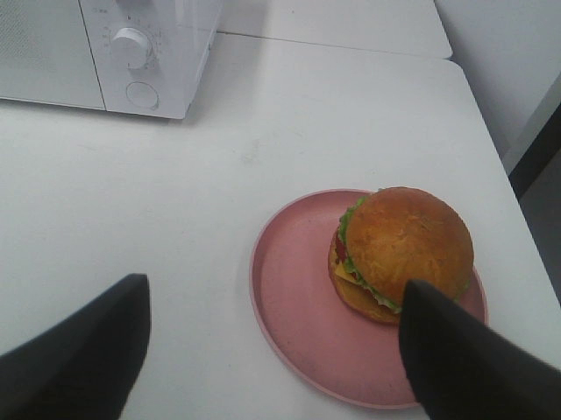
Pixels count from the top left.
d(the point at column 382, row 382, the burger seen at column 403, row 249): 105 mm
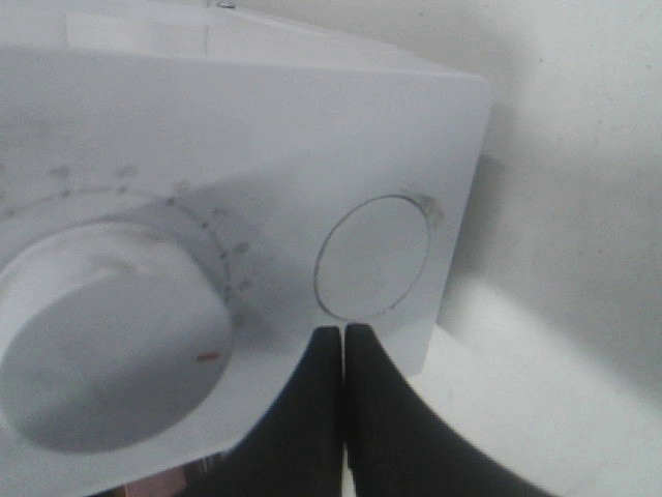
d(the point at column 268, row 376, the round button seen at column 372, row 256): 38 mm
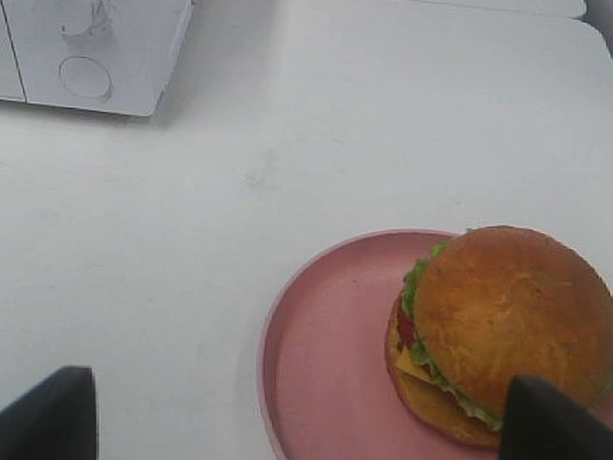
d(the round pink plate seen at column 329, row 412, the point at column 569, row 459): 284 mm
